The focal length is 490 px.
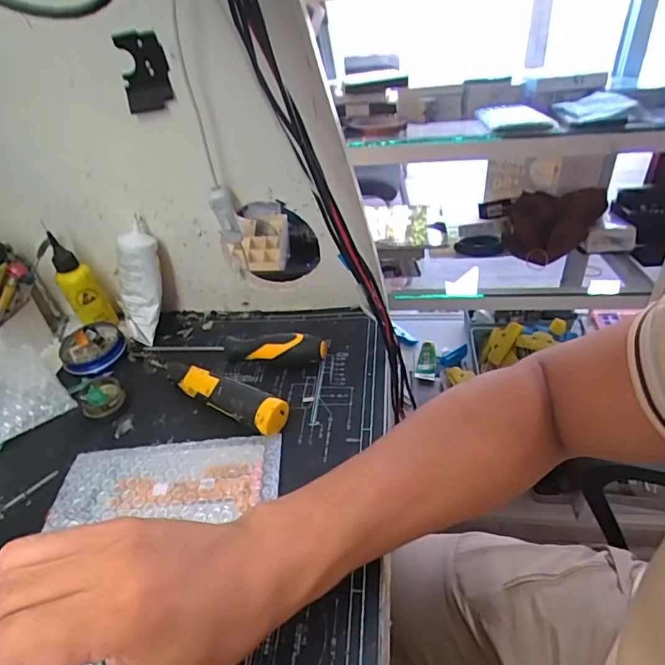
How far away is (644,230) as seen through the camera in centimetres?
88.3

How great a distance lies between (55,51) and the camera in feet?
1.246

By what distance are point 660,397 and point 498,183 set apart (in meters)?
0.857

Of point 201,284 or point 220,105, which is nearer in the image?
point 220,105

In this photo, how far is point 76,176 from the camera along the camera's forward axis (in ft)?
1.494

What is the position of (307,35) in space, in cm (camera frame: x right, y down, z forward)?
(-1.8, -21.4, 35.4)

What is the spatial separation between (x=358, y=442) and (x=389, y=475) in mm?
101

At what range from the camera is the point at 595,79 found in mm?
771

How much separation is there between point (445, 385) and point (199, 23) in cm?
87.3

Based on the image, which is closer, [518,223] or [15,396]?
[15,396]

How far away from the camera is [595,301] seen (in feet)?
2.591

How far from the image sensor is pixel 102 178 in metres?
0.452

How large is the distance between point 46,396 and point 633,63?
1013 millimetres

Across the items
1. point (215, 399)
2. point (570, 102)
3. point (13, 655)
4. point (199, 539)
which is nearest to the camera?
point (13, 655)

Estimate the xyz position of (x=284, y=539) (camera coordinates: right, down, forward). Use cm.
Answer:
(-2.6, 11.2, 26.5)

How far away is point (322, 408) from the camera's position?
432 mm

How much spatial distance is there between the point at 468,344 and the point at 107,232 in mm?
851

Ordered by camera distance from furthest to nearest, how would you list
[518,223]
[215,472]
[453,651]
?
[518,223] → [453,651] → [215,472]

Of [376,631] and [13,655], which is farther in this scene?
[376,631]

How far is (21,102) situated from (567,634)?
2.184 feet

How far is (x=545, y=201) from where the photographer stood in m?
0.939

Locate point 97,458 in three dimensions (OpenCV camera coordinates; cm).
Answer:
(-19.3, 10.4, 40.4)

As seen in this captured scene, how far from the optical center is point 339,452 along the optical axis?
1.306 feet
